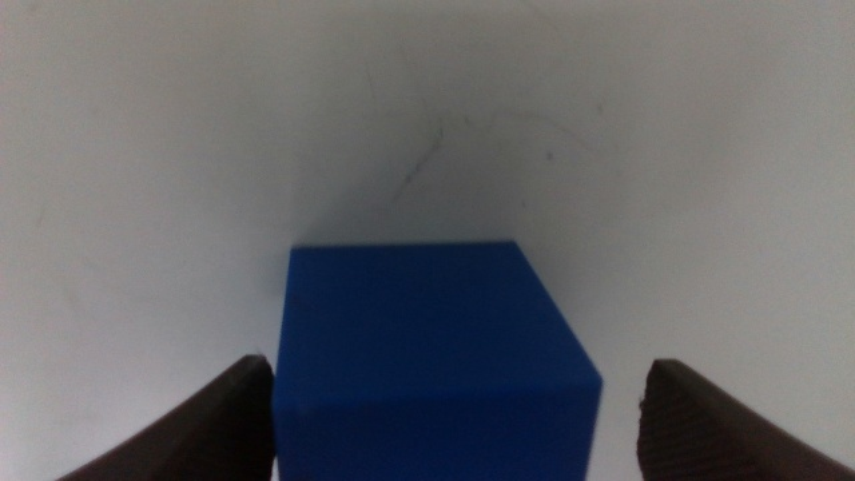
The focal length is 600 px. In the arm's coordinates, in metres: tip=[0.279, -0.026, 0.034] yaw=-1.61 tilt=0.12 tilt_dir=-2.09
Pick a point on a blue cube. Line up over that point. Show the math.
Blue cube: at (437, 386)
Going straight down, the gripper lands at: (461, 400)
Error right in the picture ≈ -0.008 m
Error up in the picture ≈ 0.016 m
Picture right, in the arm's axes = (cos(yaw), sin(yaw)) = (cos(-1.61), sin(-1.61)) = (-0.039, -0.999)
Picture up, in the arm's axes = (-sin(yaw), cos(yaw)) = (0.999, -0.039)
Move = error right × picture right + error up × picture up = -0.008 × (-0.039, -0.999) + 0.016 × (0.999, -0.039) = (0.016, 0.007) m
Target = tip + move = (0.279, -0.026) + (0.016, 0.007) = (0.295, -0.019) m
Length of the move = √(0.016² + 0.007²) = 0.017 m
Lined up before the move (within 0.02 m)? 0.017 < 0.02, so yes
